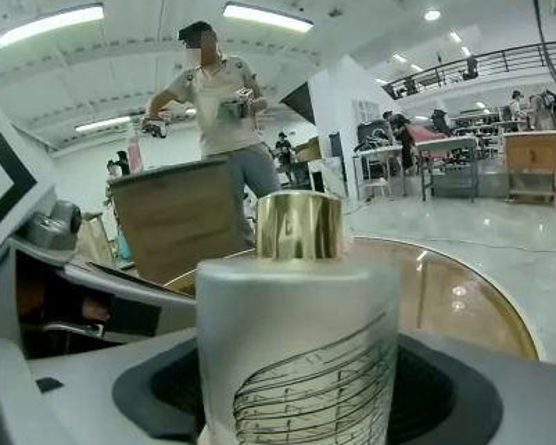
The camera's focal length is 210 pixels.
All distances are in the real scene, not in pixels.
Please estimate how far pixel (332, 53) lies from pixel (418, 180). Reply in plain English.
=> 9.4 feet
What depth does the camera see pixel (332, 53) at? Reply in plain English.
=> Around 10.7 feet.
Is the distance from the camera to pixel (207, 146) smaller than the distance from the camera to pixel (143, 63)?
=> Yep
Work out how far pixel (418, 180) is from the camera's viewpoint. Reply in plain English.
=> 9.2 feet, roughly.
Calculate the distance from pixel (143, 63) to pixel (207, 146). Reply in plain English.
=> About 10.0 feet apart.
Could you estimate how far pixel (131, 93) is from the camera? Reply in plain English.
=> Pixel (131, 93) sits about 11.3 feet away.
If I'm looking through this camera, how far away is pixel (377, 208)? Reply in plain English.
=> I'd say 8.3 feet.
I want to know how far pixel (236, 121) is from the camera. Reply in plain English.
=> 3.9 feet, roughly.
